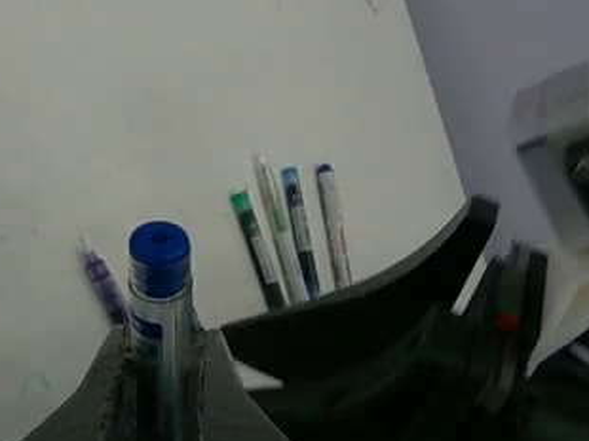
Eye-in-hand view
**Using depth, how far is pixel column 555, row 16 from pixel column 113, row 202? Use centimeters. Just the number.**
55.2

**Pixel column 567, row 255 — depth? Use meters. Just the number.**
0.202

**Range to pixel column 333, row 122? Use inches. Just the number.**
23.1

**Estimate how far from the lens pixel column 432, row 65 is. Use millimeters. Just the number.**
823

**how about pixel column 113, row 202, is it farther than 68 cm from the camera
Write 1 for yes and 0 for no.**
0

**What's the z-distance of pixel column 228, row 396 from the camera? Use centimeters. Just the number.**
10.3

